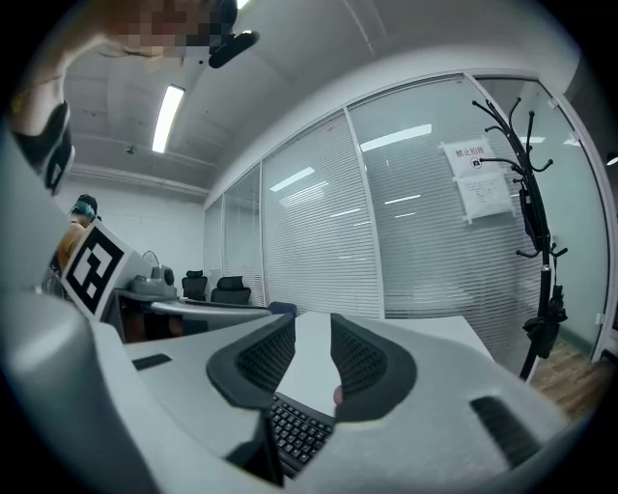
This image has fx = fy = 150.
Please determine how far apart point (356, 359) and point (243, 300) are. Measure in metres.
Approximately 1.62 m.
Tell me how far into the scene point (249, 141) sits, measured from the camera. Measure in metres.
Approximately 1.88 m.
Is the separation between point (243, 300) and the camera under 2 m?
Yes.
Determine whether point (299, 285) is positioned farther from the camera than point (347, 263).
Yes.
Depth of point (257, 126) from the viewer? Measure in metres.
Approximately 1.79 m.
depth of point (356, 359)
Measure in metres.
Approximately 0.07 m.
